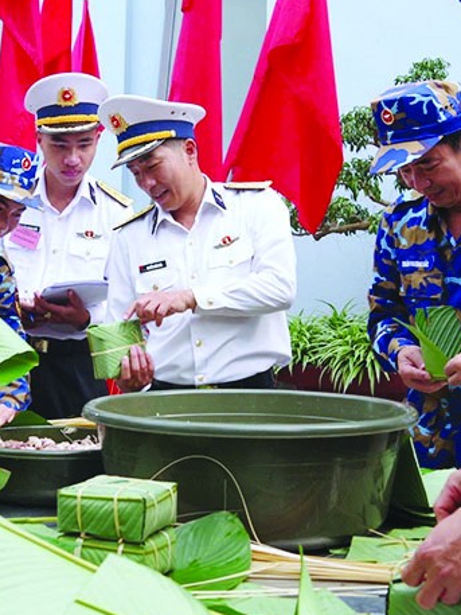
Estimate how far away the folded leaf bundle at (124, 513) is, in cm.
122.1
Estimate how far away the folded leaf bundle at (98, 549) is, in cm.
120.5
